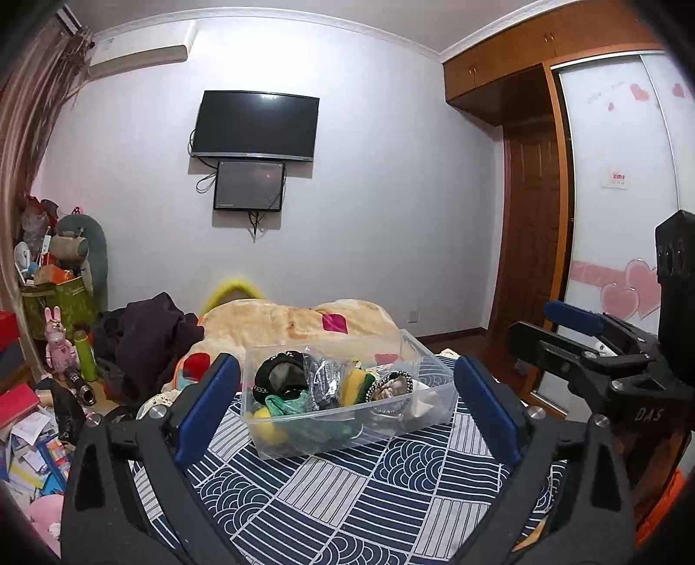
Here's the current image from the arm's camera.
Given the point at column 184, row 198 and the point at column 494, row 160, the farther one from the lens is the point at column 494, row 160.
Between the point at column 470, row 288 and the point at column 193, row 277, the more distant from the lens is the point at column 470, row 288.
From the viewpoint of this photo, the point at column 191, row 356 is 0.62 m away.
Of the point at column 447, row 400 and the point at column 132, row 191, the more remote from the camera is the point at column 132, row 191.
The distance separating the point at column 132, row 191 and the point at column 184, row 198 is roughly 0.38 m.
